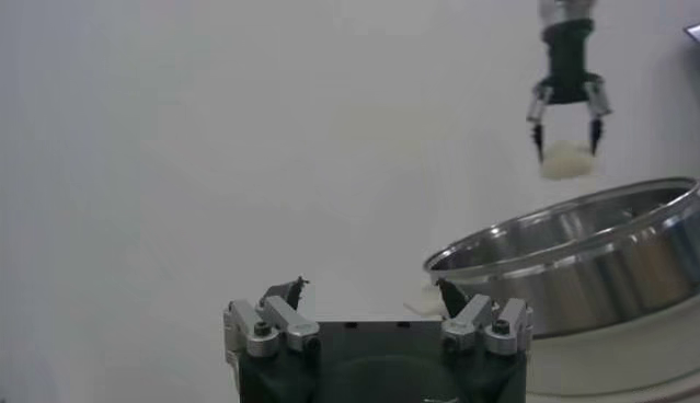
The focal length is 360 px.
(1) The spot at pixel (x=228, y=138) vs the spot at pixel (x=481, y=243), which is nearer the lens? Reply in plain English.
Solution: Of the spot at pixel (x=228, y=138) and the spot at pixel (x=481, y=243), the camera is closer to the spot at pixel (x=481, y=243).
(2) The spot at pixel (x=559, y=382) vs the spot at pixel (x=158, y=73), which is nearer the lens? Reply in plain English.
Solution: Of the spot at pixel (x=559, y=382) and the spot at pixel (x=158, y=73), the camera is closer to the spot at pixel (x=559, y=382).
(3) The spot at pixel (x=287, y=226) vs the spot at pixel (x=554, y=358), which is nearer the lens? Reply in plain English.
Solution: Of the spot at pixel (x=287, y=226) and the spot at pixel (x=554, y=358), the camera is closer to the spot at pixel (x=554, y=358).
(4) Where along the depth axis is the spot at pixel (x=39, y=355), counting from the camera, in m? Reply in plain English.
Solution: The depth of the spot at pixel (x=39, y=355) is 0.661 metres.
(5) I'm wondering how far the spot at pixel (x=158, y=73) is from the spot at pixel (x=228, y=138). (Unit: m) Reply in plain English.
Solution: The straight-line distance between the spot at pixel (x=228, y=138) and the spot at pixel (x=158, y=73) is 0.189 metres.
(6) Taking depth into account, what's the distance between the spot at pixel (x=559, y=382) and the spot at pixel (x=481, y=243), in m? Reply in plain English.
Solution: The vector from the spot at pixel (x=559, y=382) to the spot at pixel (x=481, y=243) has a length of 0.245 metres.
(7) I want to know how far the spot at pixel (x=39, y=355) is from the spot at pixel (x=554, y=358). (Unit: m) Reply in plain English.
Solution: In the real scene, the spot at pixel (x=39, y=355) and the spot at pixel (x=554, y=358) are separated by 0.842 metres, point to point.
